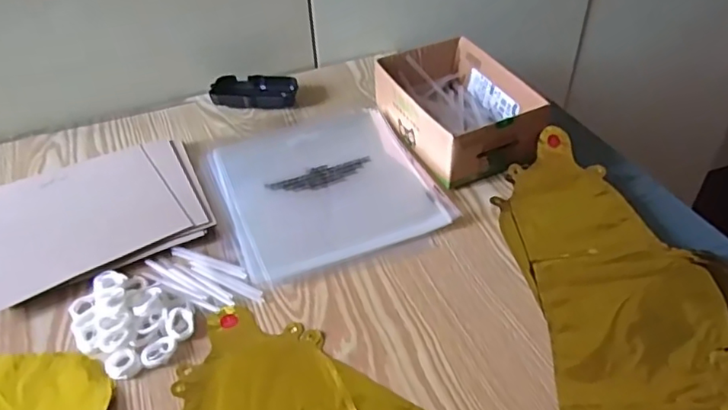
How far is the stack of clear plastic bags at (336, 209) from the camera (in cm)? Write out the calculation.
Opposite edges: (243, 262), (448, 198)
Real span ≈ 23.3 cm
Span in pixels = √((448 - 243)² + (262 - 198)²) = 215 px
Focal length ≈ 580 px
Distance from the camera = focal length × real span / span in pixels = 580 × 23.3 / 215 = 62.9 cm
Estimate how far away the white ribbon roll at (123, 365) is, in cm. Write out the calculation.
Opposite edges: (104, 369), (139, 358)
Real span ≈ 3.0 cm
Span in pixels = √((139 - 104)² + (369 - 358)²) = 37 px
Distance from the camera = focal length × real span / span in pixels = 580 × 3.0 / 37 = 47.0 cm
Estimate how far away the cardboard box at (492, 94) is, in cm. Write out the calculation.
Opposite edges: (376, 104), (550, 104)
Real span ≈ 19.8 cm
Span in pixels = 550 - 376 = 174 px
Distance from the camera = focal length × real span / span in pixels = 580 × 19.8 / 174 = 66.0 cm
